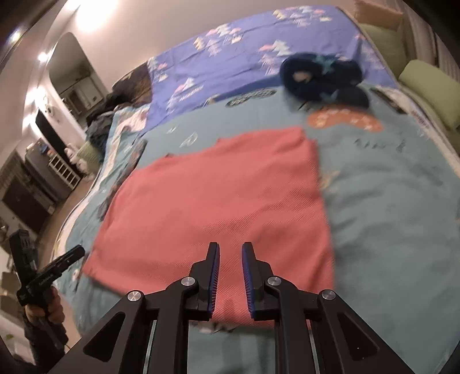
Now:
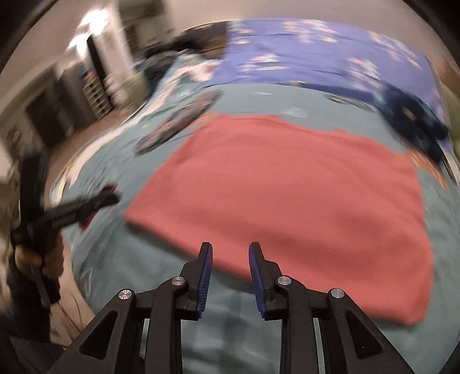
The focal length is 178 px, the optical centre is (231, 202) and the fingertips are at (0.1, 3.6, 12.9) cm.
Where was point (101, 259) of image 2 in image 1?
[84, 308]
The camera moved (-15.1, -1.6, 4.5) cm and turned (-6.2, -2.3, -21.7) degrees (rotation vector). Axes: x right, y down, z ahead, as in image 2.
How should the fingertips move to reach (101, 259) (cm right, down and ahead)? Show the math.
Same point in image 1: (84, 308)
Lens distortion: too large to triangulate
Estimated depth ≈ 19.0 cm
Right of the camera ≈ -18.1 cm
Down from the camera ≈ 8.0 cm
From the fingertips = (right, down, depth) - fingertips = (-18.1, 8.0, 19.0) - (0.1, 3.6, 12.9) = (-18.2, 4.4, 6.1) cm
Would the fingertips close on that exact spot? no
